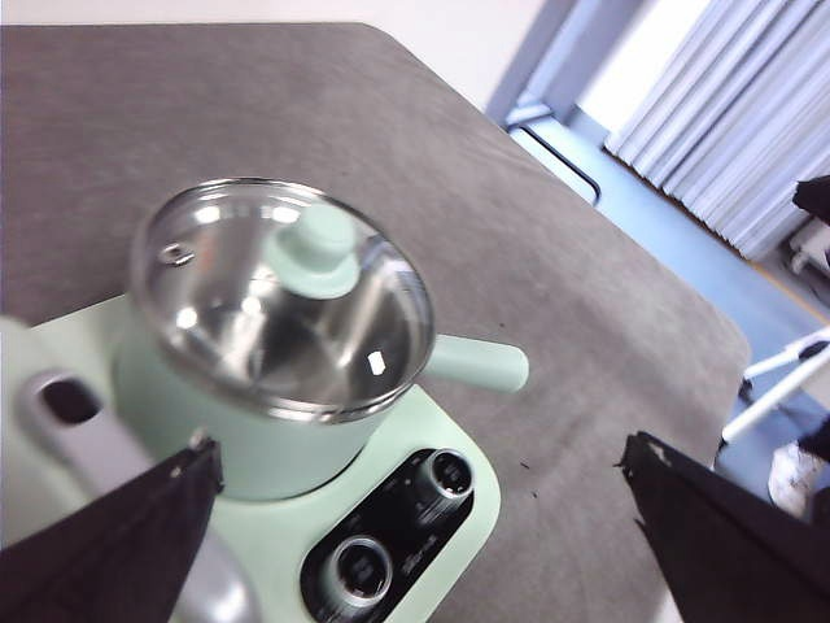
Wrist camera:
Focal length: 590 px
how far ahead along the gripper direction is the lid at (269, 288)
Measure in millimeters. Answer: 167
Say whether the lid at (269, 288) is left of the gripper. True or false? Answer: true
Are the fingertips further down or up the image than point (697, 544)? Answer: up
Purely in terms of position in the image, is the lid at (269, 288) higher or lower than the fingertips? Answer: higher
